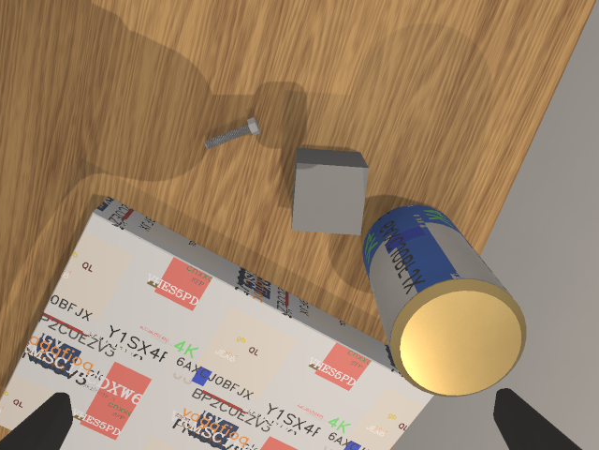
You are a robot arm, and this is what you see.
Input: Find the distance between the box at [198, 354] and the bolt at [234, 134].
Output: 148 mm
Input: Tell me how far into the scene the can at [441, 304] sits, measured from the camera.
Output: 265 mm
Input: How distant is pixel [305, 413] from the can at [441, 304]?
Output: 170 mm
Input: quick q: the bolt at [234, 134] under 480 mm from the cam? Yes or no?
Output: Yes
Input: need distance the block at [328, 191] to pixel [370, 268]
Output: 56 mm
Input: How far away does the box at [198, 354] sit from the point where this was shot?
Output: 374 mm
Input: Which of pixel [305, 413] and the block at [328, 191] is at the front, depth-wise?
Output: The block at [328, 191]
